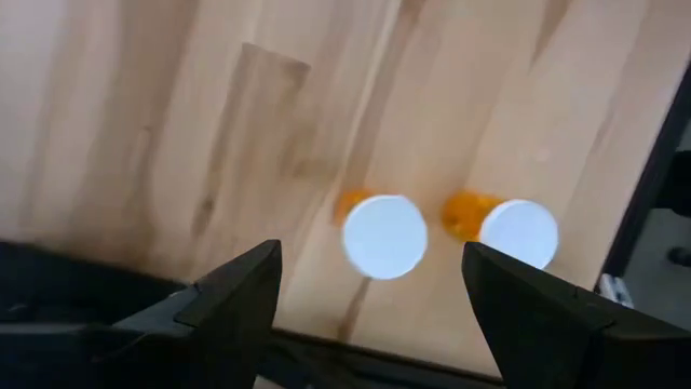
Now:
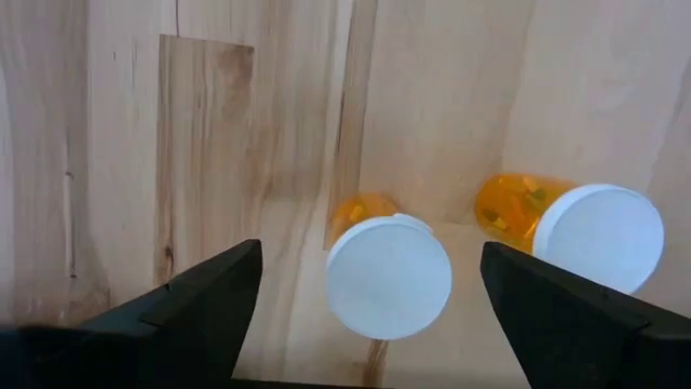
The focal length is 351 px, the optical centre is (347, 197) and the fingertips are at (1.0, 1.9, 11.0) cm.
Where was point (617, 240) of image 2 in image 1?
[527, 238]
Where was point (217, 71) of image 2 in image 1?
[279, 78]
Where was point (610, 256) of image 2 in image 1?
[522, 249]
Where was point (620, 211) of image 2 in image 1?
[529, 219]
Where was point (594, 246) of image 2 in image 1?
[514, 242]
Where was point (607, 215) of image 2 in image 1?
[523, 221]
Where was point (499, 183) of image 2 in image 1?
[462, 196]
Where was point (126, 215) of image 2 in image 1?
[184, 170]
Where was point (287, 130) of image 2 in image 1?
[320, 129]
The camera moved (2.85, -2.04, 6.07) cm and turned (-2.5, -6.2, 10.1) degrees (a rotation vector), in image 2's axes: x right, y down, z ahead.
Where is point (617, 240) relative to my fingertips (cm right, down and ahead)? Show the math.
Same point in image 1: (527, 238)
Lens distortion: small
Corrected for the turn = (527, 238) rotated by (2.5, 6.2, -10.1) degrees = (581, 187)
Parallax in y = 187 − 240 = -53 px
Pixels from centre = 187 − 197 = -10 px
Depth = (focal length × move down − pixels from centre × move ahead) ÷ parallax = (351 × (-2.04) − (-10) × 6.07) ÷ (-53) = (-716.04 − (-60.7)) ÷ (-53) = -655.34 ÷ (-53) = 12.4 cm
Right of the camera ≈ 9.7 cm
Down from the camera ≈ 1.5 cm
From the fingertips = (right, down, depth) − fingertips = (9.7, 1.5, 12.4) − (1.0, 1.9, 11.0) = (8.7, -0.4, 1.4) cm
Would closing now pinch that exact spot? no
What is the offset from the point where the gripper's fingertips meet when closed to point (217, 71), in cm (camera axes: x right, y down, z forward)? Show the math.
Same point in image 1: (279, 78)
Lens distortion: small
Corrected for the turn = (279, 78) rotated by (2.5, 6.2, -10.1) degrees = (296, 74)
Parallax in x = 296 − 217 = 79 px
Pixels from centre = 296 − 347 = -51 px
Depth = (focal length × move right − pixels from centre × move ahead) ÷ parallax = (351 × 2.85 − (-51) × 6.07) ÷ 79 = (1000.35 − (-309.57)) ÷ 79 = 1309.92 ÷ 79 = 16.6 cm
Right of the camera = (x − centre x) × depth ÷ focal length = (217 − 347) × 16.6 ÷ 351 = -6.1 cm
Down from the camera = (y − centre y) × depth ÷ focal length = (71 − 197) × 16.6 ÷ 351 = -6.0 cm
From the fingertips = (right, down, depth) − fingertips = (-6.1, -6.0, 16.6) − (1.0, 1.9, 11.0) = (-7.1, -7.9, 5.6) cm
Would closing now pinch that exact spot? no
